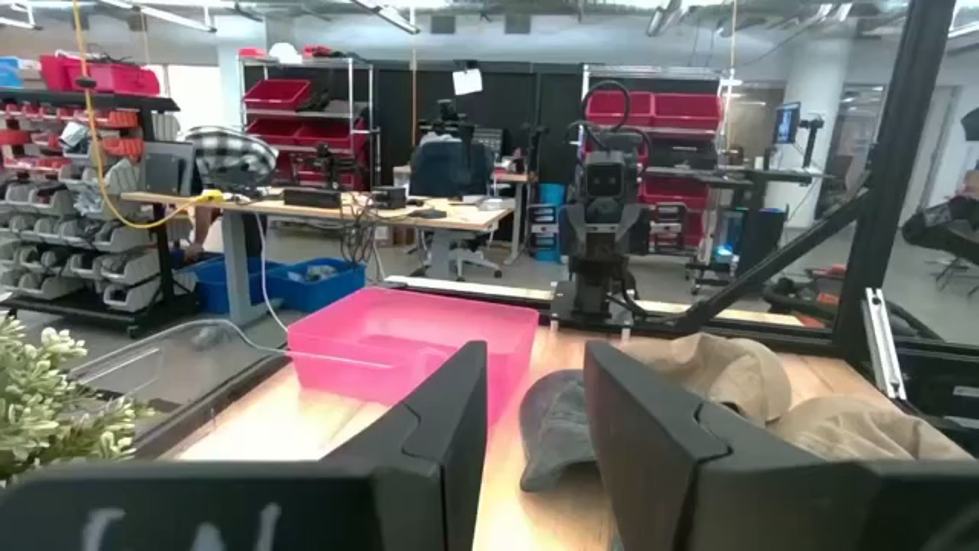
Q: Work out how far left or right the green cap is from the claw. Report lengths in meters.
A: Right by 0.048 m
Q: Which one, up or down in the camera frame, makes the tool point straight at the green cap?
A: Down
Q: Approach-axis distance from fingertips to the green cap, please. Report lengths in meters.
A: 0.277 m
